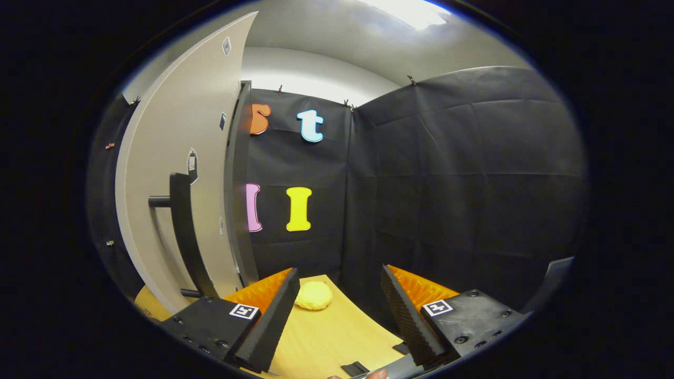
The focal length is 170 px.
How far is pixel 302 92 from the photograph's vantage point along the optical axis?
36.11 inches

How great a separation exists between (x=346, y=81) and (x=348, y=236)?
1349 millimetres

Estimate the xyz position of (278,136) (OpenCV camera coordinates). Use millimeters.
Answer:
(-327, -356, 838)

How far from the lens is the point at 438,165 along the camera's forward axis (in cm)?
56.4

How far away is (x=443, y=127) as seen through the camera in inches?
20.81

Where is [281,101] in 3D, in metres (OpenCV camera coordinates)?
(-0.339, -0.625, 0.825)

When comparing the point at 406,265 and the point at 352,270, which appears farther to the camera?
the point at 352,270

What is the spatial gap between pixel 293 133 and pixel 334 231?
0.715m

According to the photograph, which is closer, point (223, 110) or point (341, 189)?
point (223, 110)

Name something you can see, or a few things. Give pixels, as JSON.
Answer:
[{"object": "dark vertical handle", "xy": [185, 231]}]

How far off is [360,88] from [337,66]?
1.056 ft

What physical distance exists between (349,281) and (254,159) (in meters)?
1.052

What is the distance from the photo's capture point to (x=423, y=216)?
0.619 meters

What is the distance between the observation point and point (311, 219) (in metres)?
0.962

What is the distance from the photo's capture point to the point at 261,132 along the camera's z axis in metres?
0.774

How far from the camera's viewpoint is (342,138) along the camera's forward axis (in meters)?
1.041

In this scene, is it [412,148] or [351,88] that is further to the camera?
[351,88]

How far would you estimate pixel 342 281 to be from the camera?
1078mm
